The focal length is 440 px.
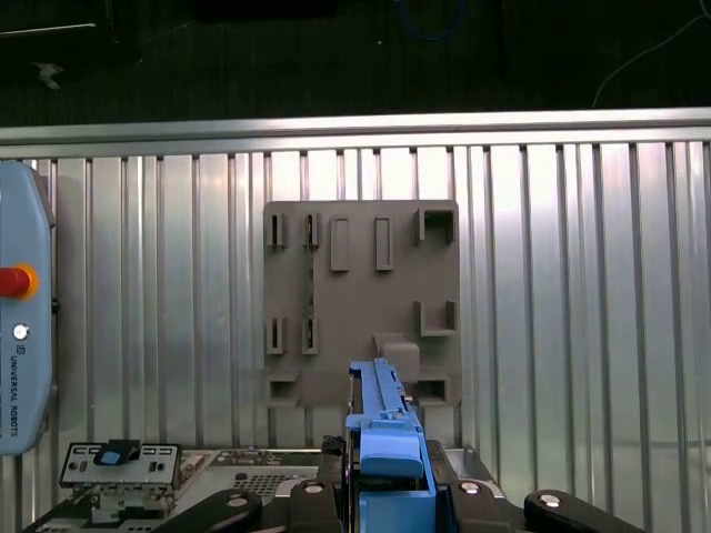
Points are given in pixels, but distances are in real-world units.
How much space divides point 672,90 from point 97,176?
1556 millimetres

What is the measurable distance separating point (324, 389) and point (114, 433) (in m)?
0.24

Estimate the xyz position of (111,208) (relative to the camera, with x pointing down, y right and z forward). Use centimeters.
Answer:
(-7.0, -26.7, 47.7)

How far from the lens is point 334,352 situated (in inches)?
18.13

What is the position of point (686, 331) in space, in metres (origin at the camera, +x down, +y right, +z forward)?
(0.064, 0.356, 0.469)

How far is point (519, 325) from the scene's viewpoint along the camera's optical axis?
0.47 meters

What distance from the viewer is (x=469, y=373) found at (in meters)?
0.47

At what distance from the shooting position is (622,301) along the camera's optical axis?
470mm

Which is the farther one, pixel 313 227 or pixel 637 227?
pixel 637 227

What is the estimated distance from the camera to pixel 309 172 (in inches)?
18.74

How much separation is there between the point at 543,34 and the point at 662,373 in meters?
1.21

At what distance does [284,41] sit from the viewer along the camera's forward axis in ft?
4.33

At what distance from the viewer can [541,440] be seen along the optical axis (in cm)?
46.7

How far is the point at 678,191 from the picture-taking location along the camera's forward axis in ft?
1.55

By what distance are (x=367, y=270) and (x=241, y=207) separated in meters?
0.15

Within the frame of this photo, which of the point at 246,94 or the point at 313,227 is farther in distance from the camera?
the point at 246,94
